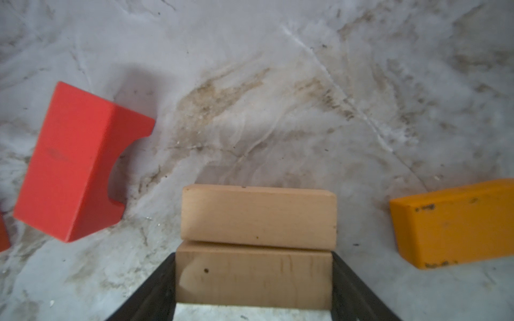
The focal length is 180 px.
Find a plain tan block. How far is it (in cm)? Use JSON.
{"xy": [268, 216], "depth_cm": 8.5}
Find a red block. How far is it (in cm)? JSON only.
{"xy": [65, 204], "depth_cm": 7.7}
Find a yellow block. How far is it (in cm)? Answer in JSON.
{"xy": [454, 225], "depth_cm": 8.0}
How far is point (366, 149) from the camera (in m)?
0.097
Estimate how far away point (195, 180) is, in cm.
10.3
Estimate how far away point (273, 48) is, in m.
0.101
